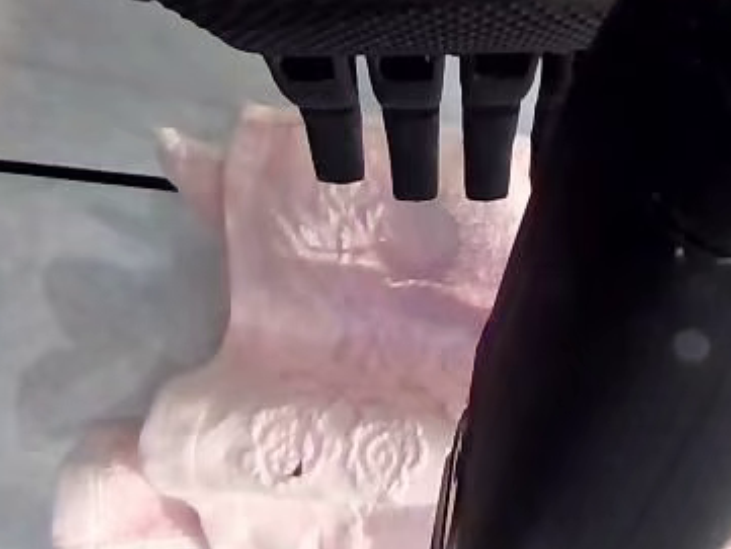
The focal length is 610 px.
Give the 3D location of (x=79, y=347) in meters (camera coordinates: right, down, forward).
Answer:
(-0.154, 0.040, 0.389)

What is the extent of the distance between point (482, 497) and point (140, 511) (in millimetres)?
259

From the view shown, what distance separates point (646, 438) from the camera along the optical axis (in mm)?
50

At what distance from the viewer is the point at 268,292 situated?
12.00 inches

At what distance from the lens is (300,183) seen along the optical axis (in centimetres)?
29.4

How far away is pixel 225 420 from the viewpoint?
0.222 m

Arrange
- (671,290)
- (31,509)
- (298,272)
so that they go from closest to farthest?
(671,290) → (298,272) → (31,509)

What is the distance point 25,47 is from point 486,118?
1.188ft

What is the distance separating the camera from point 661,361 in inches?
1.81

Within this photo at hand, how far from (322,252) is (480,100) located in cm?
17.3

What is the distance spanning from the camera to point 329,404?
0.224m

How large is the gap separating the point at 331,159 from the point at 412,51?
86 mm

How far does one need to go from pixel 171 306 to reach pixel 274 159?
120mm

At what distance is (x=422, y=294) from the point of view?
278 mm

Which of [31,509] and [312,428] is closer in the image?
[312,428]

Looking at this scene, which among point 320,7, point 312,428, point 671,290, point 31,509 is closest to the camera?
point 671,290

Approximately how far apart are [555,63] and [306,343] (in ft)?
0.673

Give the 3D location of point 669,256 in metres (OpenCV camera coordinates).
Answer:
(0.023, -0.001, 0.043)

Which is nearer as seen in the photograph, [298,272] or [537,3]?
[537,3]

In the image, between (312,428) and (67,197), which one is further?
(67,197)

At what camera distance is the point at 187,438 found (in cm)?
22.3

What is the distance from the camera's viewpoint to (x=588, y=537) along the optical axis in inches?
2.31

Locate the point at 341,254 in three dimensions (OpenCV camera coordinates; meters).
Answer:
(-0.010, -0.009, 0.292)
